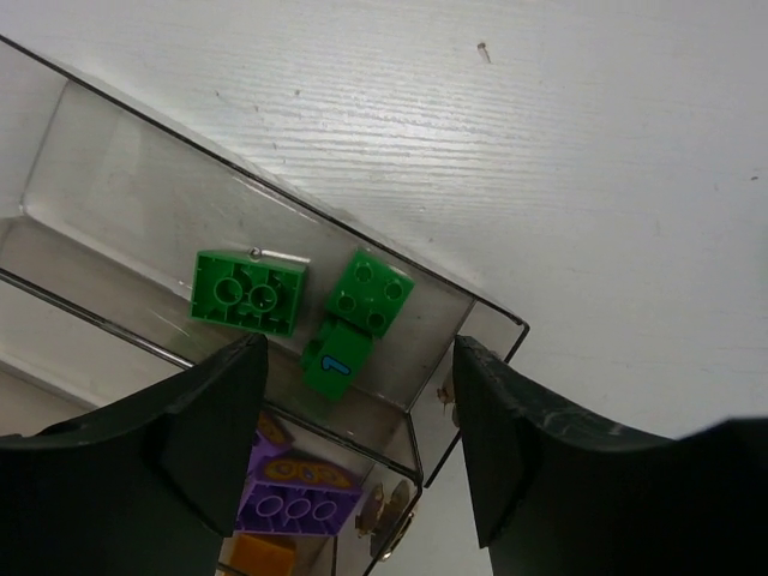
Could you say which is larger in real life, the purple brick at [305, 497] or the green lego at [334, 357]?
The purple brick
Tell me which way the green brick at [246, 293] should move sideways to be centred in the frame.
Right
To drag the purple brick at [305, 497] across to the green brick at [246, 293], does it go up or down in the image?
Up
Direction in the image for moving the green lego at [334, 357] to the purple brick at [305, 497]? Answer up or down.
Down
